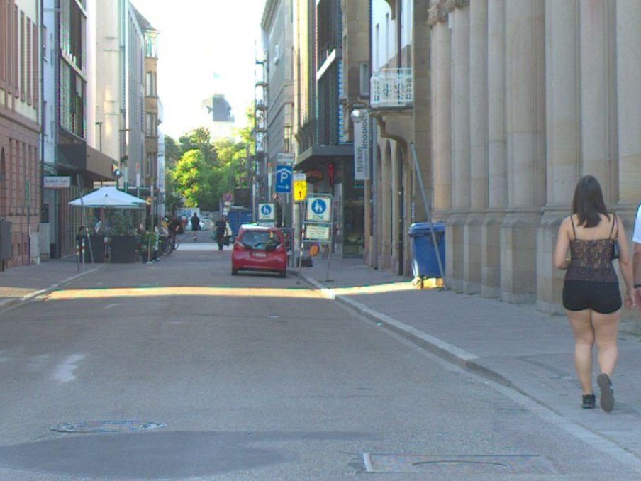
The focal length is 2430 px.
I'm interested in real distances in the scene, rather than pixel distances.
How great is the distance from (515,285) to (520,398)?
23.2 metres

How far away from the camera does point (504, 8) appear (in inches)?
1790

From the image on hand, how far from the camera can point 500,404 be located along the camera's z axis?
60.7 ft

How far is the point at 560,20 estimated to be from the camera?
1525 inches

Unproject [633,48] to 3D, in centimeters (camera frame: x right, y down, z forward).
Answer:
(403, -246, 3139)

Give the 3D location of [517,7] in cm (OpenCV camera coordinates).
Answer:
(346, -404, 4250)

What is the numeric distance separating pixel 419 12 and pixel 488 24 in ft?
55.3

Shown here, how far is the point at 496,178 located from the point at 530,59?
20.6 feet

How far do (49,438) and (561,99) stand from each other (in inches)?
944

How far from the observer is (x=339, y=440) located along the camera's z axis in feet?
50.3

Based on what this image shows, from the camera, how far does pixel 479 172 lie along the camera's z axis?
1915 inches

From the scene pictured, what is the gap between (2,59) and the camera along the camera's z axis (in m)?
67.2

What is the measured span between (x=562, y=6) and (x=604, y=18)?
4.53 meters

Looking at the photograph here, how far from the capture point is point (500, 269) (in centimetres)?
4537

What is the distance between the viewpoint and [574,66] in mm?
34598

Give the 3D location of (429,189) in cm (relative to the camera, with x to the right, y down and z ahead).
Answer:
(277, -130, 6209)

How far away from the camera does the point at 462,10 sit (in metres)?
52.1

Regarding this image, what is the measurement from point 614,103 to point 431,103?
1118 inches
